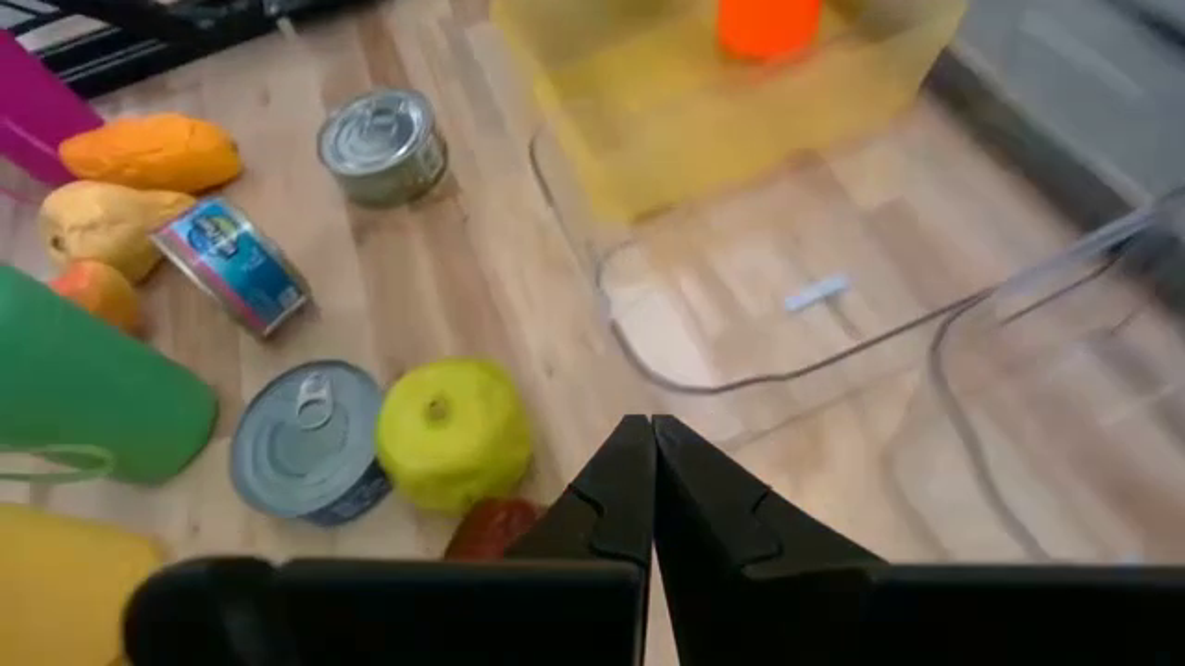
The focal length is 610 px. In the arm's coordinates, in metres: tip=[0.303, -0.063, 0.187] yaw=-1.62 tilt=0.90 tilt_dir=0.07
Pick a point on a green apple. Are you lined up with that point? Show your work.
Green apple: pixel (454, 426)
Where the gripper would land if lowered vertically: (680, 594)
Offset right in the picture ≈ -0.094 m
Offset up in the picture ≈ 0.063 m
Picture right, in the arm's axes = (cos(yaw), sin(yaw)) = (cos(-1.62), sin(-1.62)) = (-0.049, -0.999)
Picture up, in the arm's axes = (-sin(yaw), cos(yaw)) = (0.999, -0.049)
Move = offset right × picture right + offset up × picture up = -0.094 × (-0.049, -0.999) + 0.063 × (0.999, -0.049) = (0.068, 0.091) m
Goal = tip + move = (0.303, -0.063) + (0.068, 0.091) = (0.371, 0.028) m
Length of the move = √(0.068² + 0.091²) = 0.114 m
Lined up (within 0.02 m)? 0.114 ≥ 0.02, so no
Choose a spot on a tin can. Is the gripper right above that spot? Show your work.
Tin can: pixel (380, 147)
Where the gripper would land if lowered vertically: (680, 594)
Offset right in the picture ≈ -0.182 m
Offset up in the picture ≈ 0.282 m
Picture right, in the arm's axes = (cos(yaw), sin(yaw)) = (cos(-1.62), sin(-1.62)) = (-0.049, -0.999)
Picture up, in the arm's axes = (-sin(yaw), cos(yaw)) = (0.999, -0.049)
Move = offset right × picture right + offset up × picture up = -0.182 × (-0.049, -0.999) + 0.282 × (0.999, -0.049) = (0.291, 0.168) m
Goal = tip + move = (0.303, -0.063) + (0.291, 0.168) = (0.594, 0.105) m
Length of the move = √(0.291² + 0.168²) = 0.336 m
Lined up (within 0.02 m)? 0.336 ≥ 0.02, so no
